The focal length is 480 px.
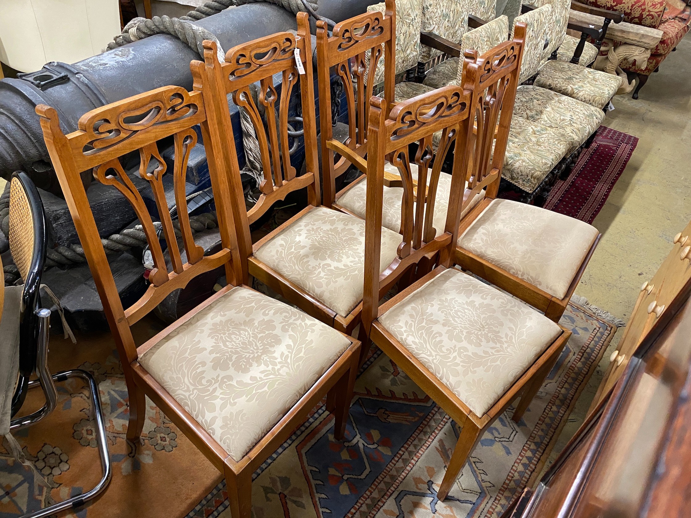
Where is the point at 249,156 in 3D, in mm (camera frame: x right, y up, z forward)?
(-361, 383, 1813)

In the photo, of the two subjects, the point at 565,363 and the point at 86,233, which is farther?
the point at 565,363

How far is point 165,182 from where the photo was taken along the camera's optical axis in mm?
1752

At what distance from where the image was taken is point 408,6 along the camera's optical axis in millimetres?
2172

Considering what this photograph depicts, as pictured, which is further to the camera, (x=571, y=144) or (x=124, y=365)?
(x=571, y=144)

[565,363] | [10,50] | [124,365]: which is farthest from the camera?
[10,50]

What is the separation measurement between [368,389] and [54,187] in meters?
1.19

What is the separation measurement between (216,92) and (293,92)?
84 centimetres

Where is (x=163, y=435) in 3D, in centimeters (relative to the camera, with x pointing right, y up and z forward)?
(-53, -51, 141)

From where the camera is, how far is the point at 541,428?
1.49 metres

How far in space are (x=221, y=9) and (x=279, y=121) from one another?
3.29ft

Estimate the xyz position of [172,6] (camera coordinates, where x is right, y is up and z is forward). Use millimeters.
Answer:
(-1119, 1638, 3131)

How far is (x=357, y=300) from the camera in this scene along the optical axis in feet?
4.22

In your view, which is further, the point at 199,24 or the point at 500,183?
the point at 500,183

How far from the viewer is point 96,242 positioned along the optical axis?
3.17ft

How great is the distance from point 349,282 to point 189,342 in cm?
43

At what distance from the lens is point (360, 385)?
5.17 ft

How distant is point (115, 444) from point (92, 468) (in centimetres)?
8

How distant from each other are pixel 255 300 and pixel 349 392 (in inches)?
14.1

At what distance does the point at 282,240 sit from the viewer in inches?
55.9

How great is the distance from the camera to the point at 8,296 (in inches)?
46.8

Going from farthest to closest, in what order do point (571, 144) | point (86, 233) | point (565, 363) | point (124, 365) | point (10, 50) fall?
point (10, 50)
point (571, 144)
point (565, 363)
point (124, 365)
point (86, 233)

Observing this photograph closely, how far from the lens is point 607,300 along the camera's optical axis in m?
1.94
